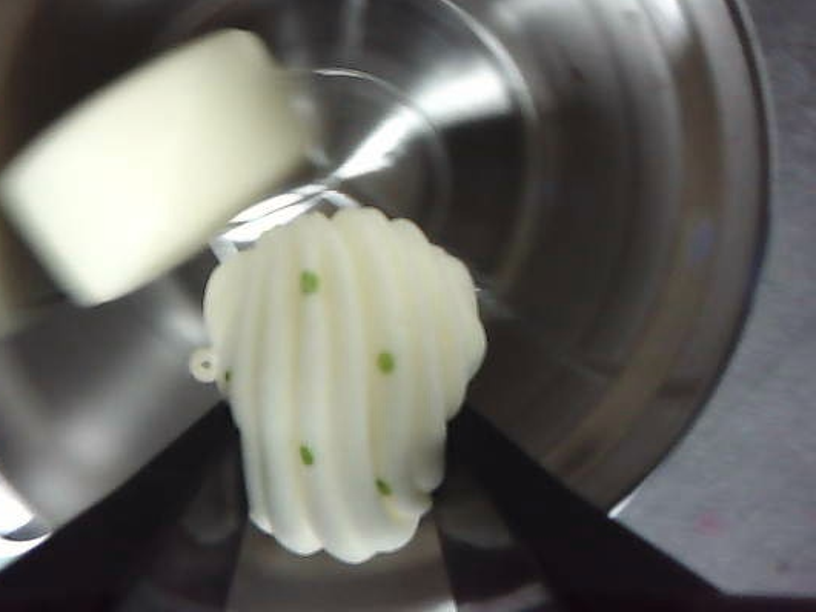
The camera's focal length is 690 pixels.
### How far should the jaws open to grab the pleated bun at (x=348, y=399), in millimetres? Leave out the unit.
41

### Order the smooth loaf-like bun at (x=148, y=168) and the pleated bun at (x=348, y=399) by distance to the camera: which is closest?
pleated bun

